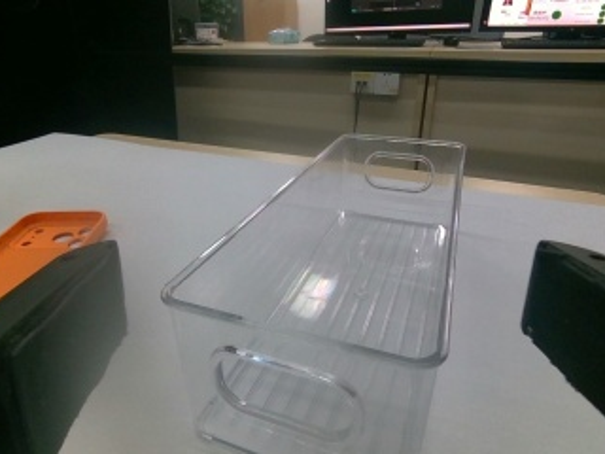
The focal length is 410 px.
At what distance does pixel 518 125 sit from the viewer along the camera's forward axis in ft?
4.585

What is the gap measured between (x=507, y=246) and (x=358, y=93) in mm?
1276

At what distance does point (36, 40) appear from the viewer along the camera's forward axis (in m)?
1.224

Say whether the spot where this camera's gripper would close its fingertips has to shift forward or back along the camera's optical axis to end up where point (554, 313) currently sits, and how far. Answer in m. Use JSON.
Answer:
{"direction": "back", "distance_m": 0.036}

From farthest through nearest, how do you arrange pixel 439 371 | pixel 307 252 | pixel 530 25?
1. pixel 530 25
2. pixel 307 252
3. pixel 439 371

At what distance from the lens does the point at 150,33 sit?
132.6cm

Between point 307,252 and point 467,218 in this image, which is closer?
point 307,252

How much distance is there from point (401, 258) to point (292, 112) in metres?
1.410

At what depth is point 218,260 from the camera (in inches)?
7.04

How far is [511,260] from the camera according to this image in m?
0.309

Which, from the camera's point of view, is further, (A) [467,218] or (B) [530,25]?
(B) [530,25]

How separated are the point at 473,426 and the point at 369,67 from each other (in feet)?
4.570

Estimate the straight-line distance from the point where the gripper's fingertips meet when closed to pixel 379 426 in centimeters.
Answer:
6.6

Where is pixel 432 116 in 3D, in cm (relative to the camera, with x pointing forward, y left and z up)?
(148.2, -45.9, 39.4)

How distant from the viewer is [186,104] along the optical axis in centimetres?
178.8

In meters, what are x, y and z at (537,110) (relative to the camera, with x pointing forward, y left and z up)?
(1.359, -0.762, 0.378)

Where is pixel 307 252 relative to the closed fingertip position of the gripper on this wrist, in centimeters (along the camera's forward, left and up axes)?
(19.0, 0.1, -1.2)

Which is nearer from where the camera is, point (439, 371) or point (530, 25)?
point (439, 371)

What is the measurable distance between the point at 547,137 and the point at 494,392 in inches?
56.33

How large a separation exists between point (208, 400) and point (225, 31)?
2693mm

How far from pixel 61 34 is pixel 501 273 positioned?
5.063ft

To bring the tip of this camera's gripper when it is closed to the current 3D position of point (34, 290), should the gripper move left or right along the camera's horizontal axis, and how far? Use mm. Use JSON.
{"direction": "left", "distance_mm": 46}

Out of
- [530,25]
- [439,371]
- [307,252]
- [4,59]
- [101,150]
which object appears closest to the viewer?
[439,371]

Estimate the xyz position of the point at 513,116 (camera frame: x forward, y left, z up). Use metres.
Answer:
(1.392, -0.700, 0.369)

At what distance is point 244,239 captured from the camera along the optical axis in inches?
7.93

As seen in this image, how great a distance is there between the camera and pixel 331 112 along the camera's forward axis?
1.575 metres

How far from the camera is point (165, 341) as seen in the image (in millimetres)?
230
